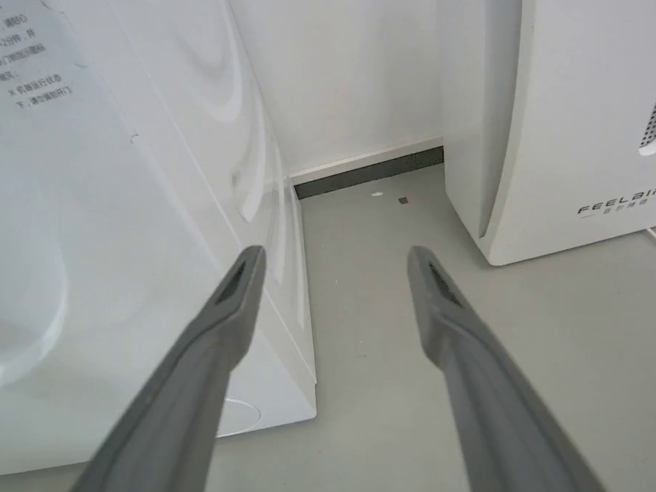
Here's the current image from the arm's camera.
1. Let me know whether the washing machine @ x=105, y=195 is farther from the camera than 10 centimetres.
Yes
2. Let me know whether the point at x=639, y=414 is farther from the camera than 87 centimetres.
No
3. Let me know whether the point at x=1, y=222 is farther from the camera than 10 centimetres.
Yes
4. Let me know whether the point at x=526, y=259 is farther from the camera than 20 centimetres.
Yes
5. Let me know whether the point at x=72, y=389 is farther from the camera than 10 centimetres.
Yes
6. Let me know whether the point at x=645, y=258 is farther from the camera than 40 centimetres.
Yes
